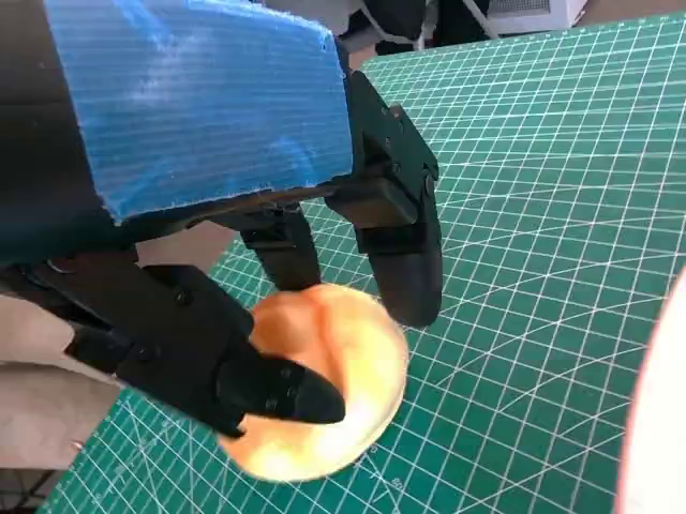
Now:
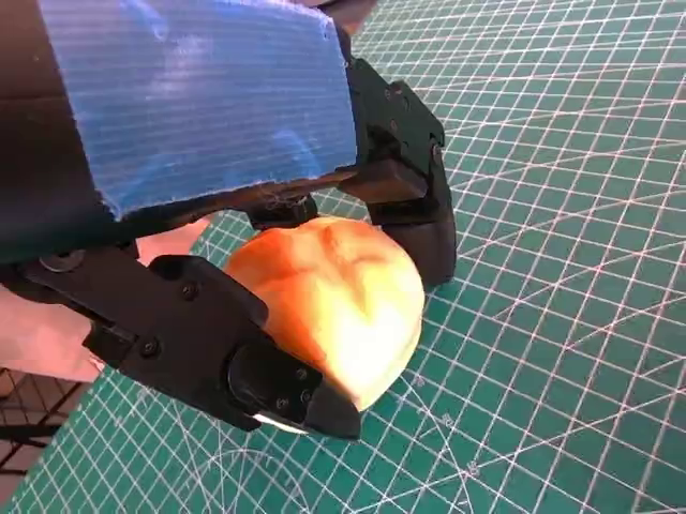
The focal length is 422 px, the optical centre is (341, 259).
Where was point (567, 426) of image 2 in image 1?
[499, 486]
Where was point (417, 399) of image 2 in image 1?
[371, 465]
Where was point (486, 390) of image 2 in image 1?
[430, 454]
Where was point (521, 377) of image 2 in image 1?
[460, 440]
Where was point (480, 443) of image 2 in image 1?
[426, 506]
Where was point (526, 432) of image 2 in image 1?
[465, 492]
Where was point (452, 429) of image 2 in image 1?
[402, 493]
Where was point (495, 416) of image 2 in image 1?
[438, 478]
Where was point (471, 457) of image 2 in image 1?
out of view
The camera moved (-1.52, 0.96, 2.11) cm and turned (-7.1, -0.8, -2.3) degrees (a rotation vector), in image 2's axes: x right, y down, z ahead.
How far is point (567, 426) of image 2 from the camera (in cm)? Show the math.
Match in image 1: (499, 486)
Lens distortion: small
Without the rotation = (499, 486) rotated by (7.1, 0.8, 2.3) degrees = (489, 429)
Disparity in x = 489 − 567 = -78 px
Pixels from centre = 489 − 341 = 148 px
Depth = (focal length × move right − pixels from centre × move ahead) / disparity = (422 × (-1.52) − 148 × 2.11) / (-78) = (-641.44 − 312.28) / (-78) = -953.72 / (-78) = 12.2 cm
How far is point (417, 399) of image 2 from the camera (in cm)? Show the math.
Match in image 1: (371, 465)
Lens distortion: small
Without the rotation = (371, 465) rotated by (7.1, 0.8, 2.3) degrees = (368, 405)
Disparity in x = 368 − 417 = -49 px
Pixels from centre = 368 − 341 = 27 px
Depth = (focal length × move right − pixels from centre × move ahead) / disparity = (422 × (-1.52) − 27 × 2.11) / (-49) = (-641.44 − 56.97) / (-49) = -698.41 / (-49) = 14.3 cm
